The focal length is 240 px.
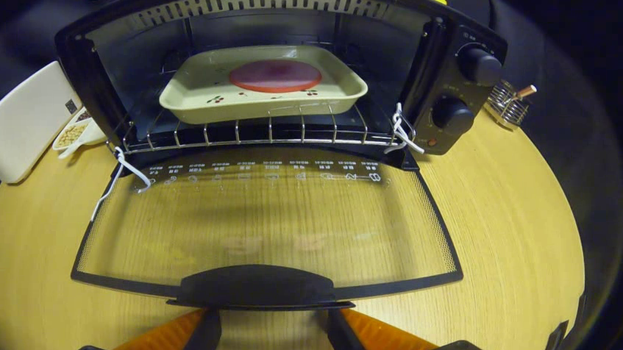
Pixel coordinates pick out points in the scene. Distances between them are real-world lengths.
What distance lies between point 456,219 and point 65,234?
16.21 inches

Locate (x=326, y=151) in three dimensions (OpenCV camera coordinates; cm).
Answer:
(1.5, -2.8, 24.3)

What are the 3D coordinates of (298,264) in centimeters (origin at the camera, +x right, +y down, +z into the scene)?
(-0.8, 7.4, 16.5)

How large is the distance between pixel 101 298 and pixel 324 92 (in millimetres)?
273

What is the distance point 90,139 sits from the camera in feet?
0.681

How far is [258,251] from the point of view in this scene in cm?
16.7

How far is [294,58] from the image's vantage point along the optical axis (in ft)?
0.743

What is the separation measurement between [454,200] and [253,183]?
0.211 m

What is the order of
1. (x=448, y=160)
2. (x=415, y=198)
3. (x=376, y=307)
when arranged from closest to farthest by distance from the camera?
(x=376, y=307) → (x=415, y=198) → (x=448, y=160)

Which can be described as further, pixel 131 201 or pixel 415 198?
pixel 415 198

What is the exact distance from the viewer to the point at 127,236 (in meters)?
0.156

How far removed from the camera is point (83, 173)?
19.8cm

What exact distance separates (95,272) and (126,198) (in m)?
0.089

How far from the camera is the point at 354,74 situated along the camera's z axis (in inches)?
7.32

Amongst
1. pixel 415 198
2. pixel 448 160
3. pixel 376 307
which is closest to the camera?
pixel 376 307

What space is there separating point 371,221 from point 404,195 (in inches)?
2.10

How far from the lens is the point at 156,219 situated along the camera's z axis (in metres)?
0.172

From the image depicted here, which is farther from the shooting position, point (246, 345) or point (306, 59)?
point (306, 59)

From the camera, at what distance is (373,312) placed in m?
0.149

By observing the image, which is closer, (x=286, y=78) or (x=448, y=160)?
(x=286, y=78)

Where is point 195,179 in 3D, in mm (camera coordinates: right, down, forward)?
(-106, 1, 204)

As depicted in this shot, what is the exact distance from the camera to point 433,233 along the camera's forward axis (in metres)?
0.200

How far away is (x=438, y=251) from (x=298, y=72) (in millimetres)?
220
